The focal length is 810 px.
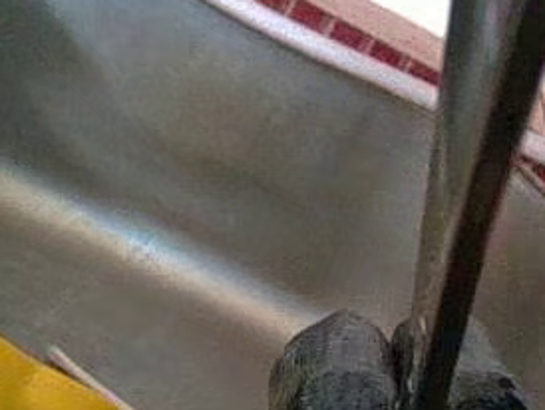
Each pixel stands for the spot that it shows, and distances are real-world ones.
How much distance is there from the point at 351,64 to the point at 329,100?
0.065 feet

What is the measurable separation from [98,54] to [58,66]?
0.020 meters

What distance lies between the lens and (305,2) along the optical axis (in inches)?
14.32

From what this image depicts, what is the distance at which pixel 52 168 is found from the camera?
0.392 metres

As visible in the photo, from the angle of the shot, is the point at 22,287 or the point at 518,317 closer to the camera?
the point at 518,317

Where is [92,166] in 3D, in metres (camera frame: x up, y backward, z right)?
(0.018, -0.390, -0.084)

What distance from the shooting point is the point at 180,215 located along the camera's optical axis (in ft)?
1.286

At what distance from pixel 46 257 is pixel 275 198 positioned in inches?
4.27

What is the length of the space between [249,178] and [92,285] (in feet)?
0.287

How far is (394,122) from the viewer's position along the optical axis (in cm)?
34.5

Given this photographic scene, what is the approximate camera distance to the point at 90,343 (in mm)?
347

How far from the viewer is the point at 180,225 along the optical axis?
393 mm

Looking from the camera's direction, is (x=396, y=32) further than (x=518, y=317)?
Yes

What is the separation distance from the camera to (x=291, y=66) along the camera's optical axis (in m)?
0.348

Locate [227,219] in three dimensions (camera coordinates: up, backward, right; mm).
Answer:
(-8, -387, -21)

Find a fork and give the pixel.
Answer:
(496, 74)

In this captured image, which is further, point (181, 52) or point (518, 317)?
point (181, 52)

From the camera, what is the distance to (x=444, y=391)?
66mm
